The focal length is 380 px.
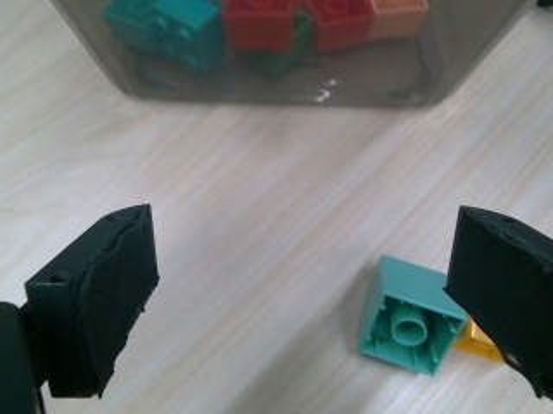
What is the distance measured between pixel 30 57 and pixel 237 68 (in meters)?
0.140

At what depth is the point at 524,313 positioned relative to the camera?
0.074 metres

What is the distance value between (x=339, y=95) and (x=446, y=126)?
61mm

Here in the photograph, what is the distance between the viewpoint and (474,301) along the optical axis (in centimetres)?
8.8

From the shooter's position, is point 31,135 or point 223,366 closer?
point 223,366

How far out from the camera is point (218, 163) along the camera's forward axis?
0.643ft

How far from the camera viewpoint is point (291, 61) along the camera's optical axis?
17.5 cm

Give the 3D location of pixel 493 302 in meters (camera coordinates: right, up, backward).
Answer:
(0.047, -0.021, -0.082)

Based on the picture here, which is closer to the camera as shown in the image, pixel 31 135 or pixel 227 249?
pixel 227 249

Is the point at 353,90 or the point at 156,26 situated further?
the point at 353,90

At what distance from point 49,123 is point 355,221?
17.5cm

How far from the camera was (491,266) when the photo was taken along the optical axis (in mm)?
82

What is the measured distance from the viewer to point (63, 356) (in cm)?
6.5

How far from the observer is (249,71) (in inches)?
7.20

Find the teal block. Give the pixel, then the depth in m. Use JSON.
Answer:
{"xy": [408, 316], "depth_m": 0.145}

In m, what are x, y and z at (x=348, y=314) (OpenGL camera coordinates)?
(0.032, -0.048, -0.167)

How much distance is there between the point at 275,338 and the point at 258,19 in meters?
0.135

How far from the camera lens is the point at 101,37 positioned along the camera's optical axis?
16.3 centimetres
